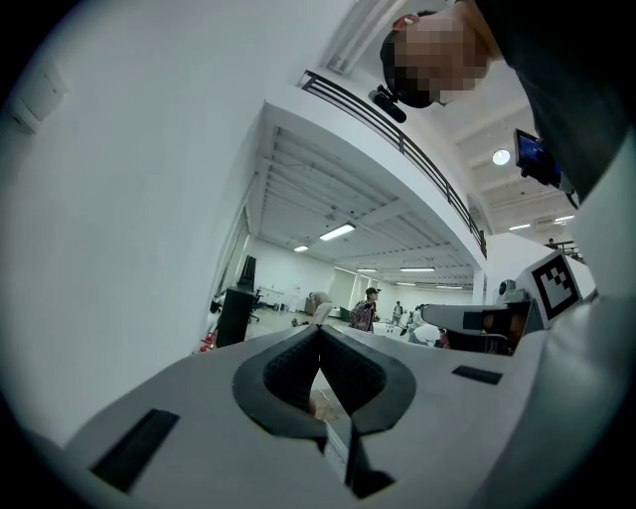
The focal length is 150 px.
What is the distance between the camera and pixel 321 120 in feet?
3.435

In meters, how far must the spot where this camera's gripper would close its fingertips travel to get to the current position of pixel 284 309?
6.054

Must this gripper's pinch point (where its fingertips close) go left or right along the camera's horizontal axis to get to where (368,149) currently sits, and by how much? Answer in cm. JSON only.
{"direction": "right", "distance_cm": 47.5}

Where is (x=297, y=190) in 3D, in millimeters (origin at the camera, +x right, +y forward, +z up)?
(-359, 2517, 1113)

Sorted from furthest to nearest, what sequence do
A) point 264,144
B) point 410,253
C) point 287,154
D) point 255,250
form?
1. point 255,250
2. point 410,253
3. point 287,154
4. point 264,144

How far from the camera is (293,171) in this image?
204.7 centimetres

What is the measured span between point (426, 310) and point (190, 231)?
1.097m

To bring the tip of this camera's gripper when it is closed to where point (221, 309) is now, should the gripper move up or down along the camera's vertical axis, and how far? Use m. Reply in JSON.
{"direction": "down", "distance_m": 1.016}

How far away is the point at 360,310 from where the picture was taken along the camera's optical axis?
8.162 feet

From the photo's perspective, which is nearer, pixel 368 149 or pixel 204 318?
pixel 368 149

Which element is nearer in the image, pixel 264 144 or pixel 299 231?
pixel 264 144

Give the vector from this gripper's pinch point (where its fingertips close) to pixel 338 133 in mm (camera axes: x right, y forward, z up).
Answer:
(173, 994, 1106)

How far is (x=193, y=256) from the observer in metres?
0.888

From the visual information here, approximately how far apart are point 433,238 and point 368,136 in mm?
2561

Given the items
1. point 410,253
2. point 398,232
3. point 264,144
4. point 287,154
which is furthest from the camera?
point 410,253

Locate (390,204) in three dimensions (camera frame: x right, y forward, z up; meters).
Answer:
(1.138, 2.159, 0.770)

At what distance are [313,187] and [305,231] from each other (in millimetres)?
2154

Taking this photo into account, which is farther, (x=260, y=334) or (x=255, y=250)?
(x=255, y=250)

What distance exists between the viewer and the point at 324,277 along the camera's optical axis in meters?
6.265

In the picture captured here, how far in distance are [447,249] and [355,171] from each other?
9.312ft

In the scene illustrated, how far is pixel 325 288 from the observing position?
6.241 m

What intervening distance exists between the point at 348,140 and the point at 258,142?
942 mm

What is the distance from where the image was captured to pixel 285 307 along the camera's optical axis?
5.594 meters

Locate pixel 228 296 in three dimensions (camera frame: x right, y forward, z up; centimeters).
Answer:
(-127.3, 188.8, -62.2)

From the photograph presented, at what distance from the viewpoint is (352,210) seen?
270.4 centimetres

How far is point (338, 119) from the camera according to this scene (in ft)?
3.666

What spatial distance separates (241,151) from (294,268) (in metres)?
5.058
